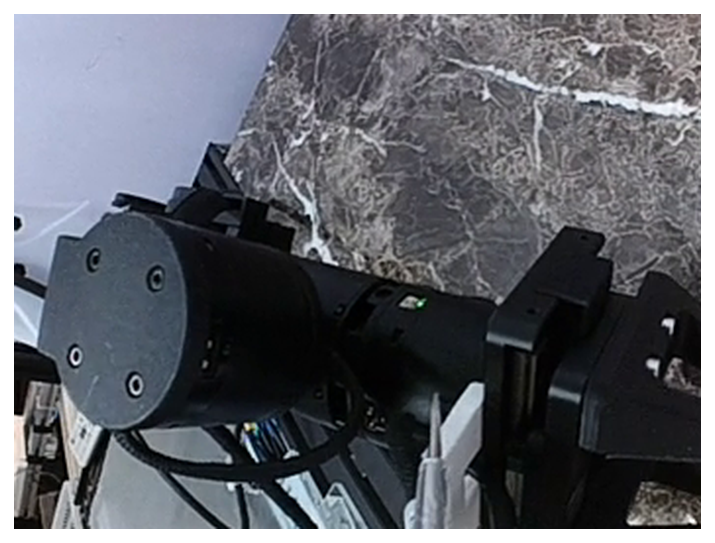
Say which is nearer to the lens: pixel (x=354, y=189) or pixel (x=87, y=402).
pixel (x=87, y=402)

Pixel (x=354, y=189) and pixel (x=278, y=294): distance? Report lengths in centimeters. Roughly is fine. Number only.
26

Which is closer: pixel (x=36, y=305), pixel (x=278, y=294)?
pixel (x=278, y=294)

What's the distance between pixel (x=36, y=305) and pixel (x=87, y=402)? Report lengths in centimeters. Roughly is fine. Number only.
8

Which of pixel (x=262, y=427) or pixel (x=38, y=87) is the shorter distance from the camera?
pixel (x=262, y=427)

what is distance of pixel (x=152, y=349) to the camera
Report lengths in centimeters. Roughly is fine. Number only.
16

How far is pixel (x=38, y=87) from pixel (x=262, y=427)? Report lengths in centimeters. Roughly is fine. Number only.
38

